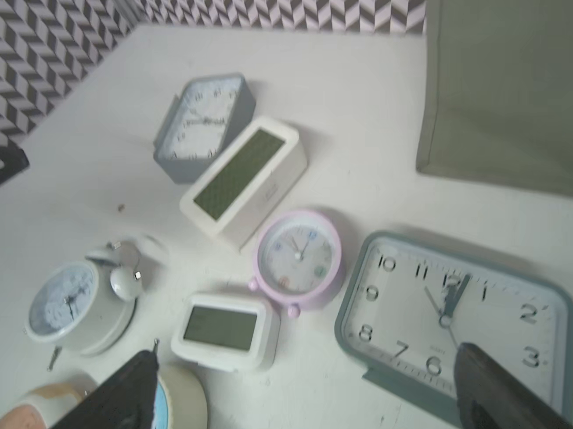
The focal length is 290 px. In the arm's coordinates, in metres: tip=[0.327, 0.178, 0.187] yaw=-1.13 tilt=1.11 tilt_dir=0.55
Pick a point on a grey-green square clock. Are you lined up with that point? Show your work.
Grey-green square clock: pixel (452, 309)
Spot straight below the gripper: (338, 403)
Error right in the image ≈ 0.094 m
Error up in the image ≈ 0.054 m
Image right, in the arm's axes = (cos(yaw), sin(yaw)) = (cos(-1.13), sin(-1.13)) = (0.427, -0.904)
Image up, in the arm's axes = (-sin(yaw), cos(yaw)) = (0.904, 0.427)
Move = error right * image right + error up * image up = 0.094 * (0.427, -0.904) + 0.054 * (0.904, 0.427) = (0.089, -0.062) m
New position = tip + move = (0.327, 0.178) + (0.089, -0.062) = (0.416, 0.116) m
Length of the move = sqrt(0.089^2 + (-0.062)^2) = 0.108 m
Lined up (within 0.02 m)? 0.108 >= 0.02, so no
